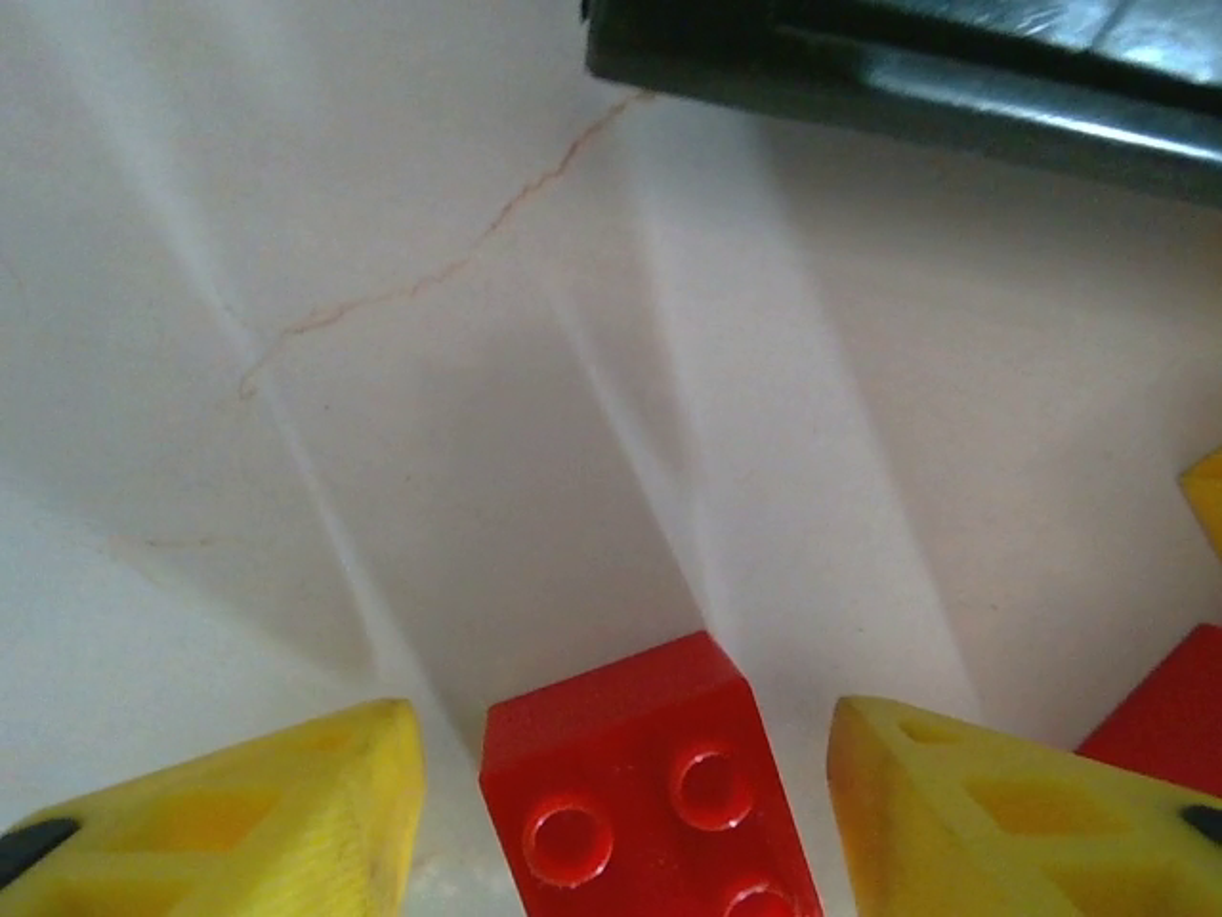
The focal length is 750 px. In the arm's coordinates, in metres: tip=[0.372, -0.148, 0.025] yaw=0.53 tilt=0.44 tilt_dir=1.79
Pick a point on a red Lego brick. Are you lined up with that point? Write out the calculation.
Red Lego brick: pixel (631, 782)
Going straight down, the gripper lands at: (624, 736)
Gap right in the picture ≈ -0.001 m
Gap up in the picture ≈ 0.001 m
Picture right, in the arm's axes = (cos(yaw), sin(yaw)) = (cos(0.53), sin(0.53)) = (0.863, 0.506)
Picture up, in the arm's axes = (-sin(yaw), cos(yaw)) = (-0.506, 0.863)
Move = gap right × picture right + gap up × picture up = -0.001 × (0.863, 0.506) + 0.001 × (-0.506, 0.863) = (-0.001, 0.000) m
Target = tip + move = (0.372, -0.148) + (-0.001, 0.000) = (0.371, -0.148) m
Length of the move = √((-0.001)² + 0.000²) = 0.001 m
Lined up (within 0.02 m)? 0.001 < 0.02, so yes
